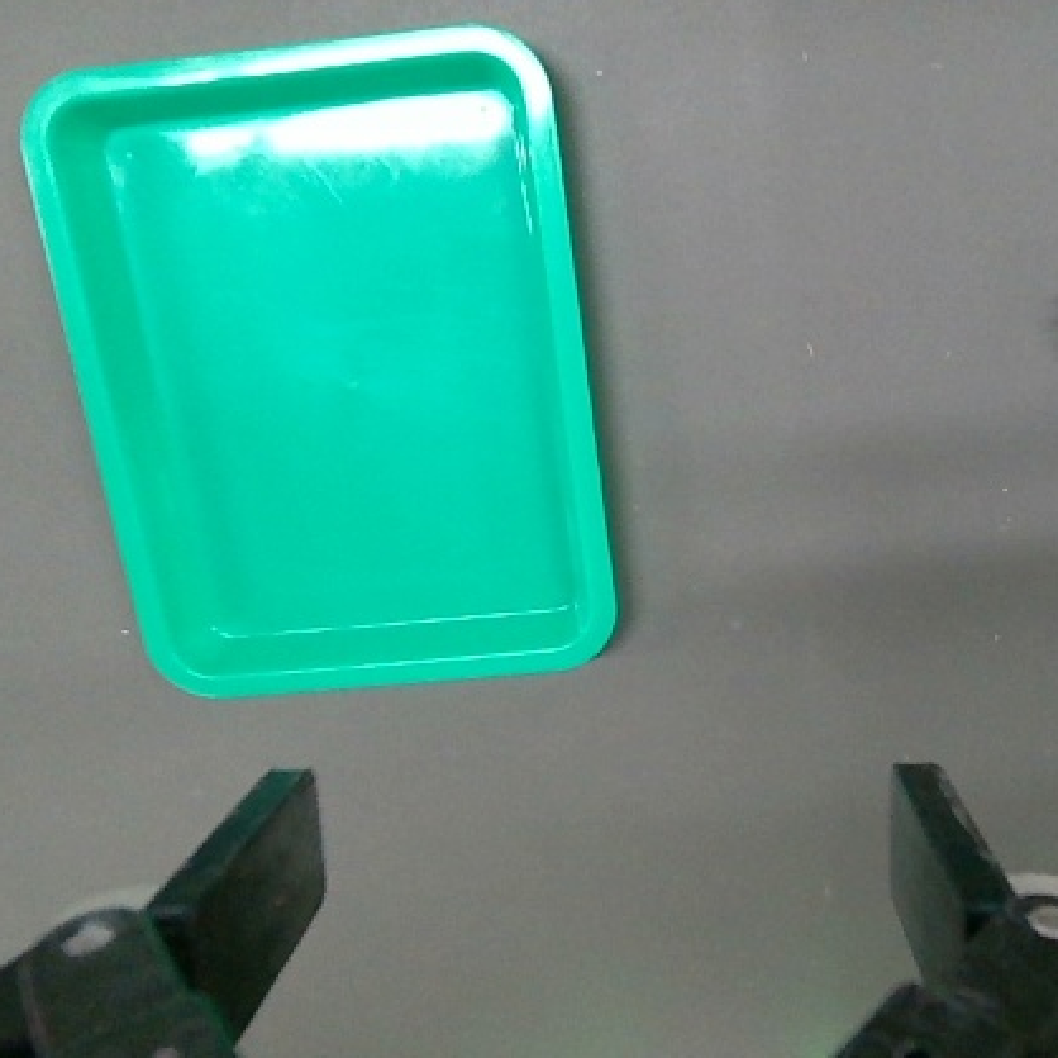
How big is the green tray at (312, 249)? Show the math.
Actual size ~ 33.3 cm
Edges: (279, 49), (357, 685)
Size in pixels = sqrt((357 - 279)**2 + (685 - 49)**2) = 641 px
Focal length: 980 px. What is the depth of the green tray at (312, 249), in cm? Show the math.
Depth = focal length * actual size / size in pixels = 980 * 33.3 / 641 = 50.9 cm
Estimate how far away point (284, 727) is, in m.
0.58
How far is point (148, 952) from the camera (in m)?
0.10
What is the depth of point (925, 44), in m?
0.48
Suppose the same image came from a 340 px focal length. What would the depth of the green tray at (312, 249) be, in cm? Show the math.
Depth = focal length * actual size / size in pixels = 340 * 33.3 / 641 = 17.7 cm
